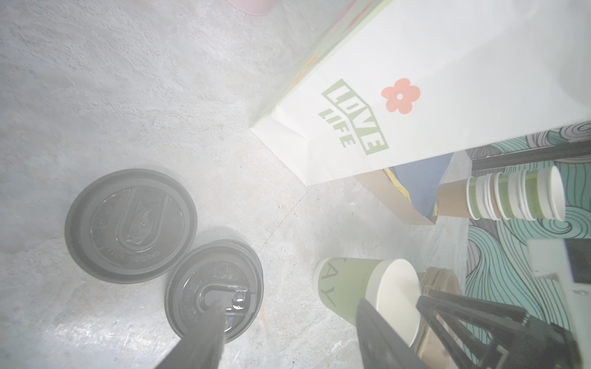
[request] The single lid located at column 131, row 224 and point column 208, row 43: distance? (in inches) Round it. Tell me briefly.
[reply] Around 8 inches, point to point.
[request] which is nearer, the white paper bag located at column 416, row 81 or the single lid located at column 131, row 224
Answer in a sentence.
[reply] I'd say the white paper bag.
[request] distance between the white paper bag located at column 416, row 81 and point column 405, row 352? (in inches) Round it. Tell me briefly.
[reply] Approximately 6 inches.
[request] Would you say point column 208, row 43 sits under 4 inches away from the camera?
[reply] No.
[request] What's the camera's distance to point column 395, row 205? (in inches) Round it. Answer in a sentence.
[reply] It's roughly 15 inches from the lens.
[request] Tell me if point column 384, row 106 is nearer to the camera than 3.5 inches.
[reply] No.
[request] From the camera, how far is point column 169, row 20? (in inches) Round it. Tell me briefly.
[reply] Depth: 9 inches.
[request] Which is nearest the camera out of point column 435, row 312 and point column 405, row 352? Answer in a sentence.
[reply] Point column 405, row 352 is nearer.
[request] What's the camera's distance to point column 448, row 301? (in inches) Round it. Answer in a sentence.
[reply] Its depth is about 9 inches.
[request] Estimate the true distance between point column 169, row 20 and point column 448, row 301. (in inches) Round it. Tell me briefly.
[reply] Roughly 16 inches in a straight line.
